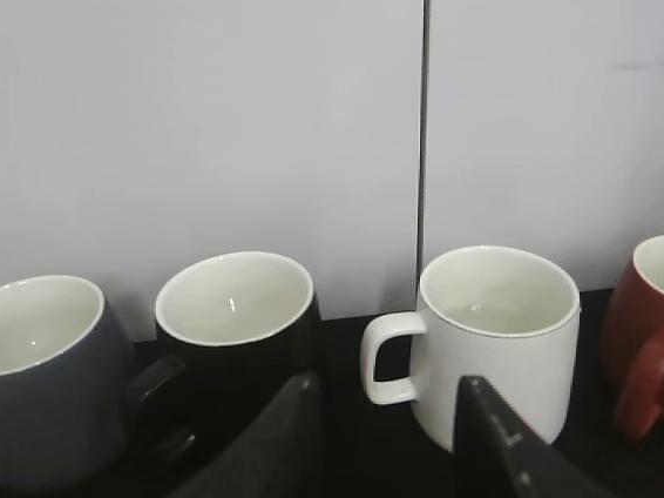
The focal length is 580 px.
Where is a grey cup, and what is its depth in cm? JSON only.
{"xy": [51, 375], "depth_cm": 26.2}
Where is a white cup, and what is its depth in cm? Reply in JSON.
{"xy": [496, 342], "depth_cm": 26.3}
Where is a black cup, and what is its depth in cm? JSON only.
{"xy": [237, 308], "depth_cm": 33.9}
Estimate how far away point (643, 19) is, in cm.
32.7
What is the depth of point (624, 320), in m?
0.314
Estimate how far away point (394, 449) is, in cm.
30.2
